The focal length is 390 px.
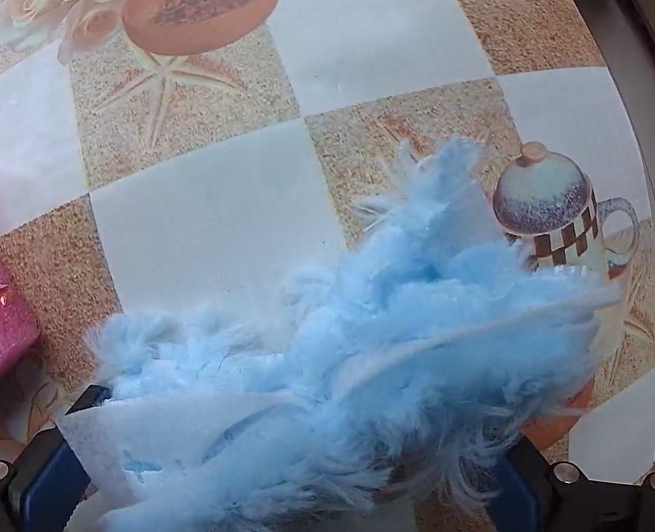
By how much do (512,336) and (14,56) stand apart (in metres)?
0.18

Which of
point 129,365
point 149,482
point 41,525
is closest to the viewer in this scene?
point 41,525

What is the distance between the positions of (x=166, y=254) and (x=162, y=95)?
0.05 metres

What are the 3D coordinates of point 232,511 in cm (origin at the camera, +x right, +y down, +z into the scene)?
(-2.1, 5.7, 7.5)

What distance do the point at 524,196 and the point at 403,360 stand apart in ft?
0.23

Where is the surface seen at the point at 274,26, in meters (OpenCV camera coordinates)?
(-0.014, -0.073, 0.102)

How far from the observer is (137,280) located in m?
0.10

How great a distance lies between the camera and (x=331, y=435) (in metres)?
0.08

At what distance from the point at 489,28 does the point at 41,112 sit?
0.15 meters

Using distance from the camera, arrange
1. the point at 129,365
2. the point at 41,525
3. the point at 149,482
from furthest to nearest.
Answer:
the point at 129,365 → the point at 149,482 → the point at 41,525

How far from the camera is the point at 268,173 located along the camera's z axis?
104 millimetres

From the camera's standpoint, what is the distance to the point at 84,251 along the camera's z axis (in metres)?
0.10

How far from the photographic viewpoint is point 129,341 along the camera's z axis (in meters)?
0.10

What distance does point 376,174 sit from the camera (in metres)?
0.11

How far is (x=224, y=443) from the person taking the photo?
80 mm

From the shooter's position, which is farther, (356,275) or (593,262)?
(593,262)

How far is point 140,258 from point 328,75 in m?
0.08

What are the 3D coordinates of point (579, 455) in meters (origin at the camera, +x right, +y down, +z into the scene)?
(0.105, 0.074, 0.120)

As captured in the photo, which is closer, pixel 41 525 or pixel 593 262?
pixel 41 525

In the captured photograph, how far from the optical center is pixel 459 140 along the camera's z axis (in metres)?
0.11

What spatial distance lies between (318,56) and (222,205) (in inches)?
2.09

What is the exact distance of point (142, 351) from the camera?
0.10 m

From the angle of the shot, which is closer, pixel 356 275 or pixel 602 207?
pixel 356 275
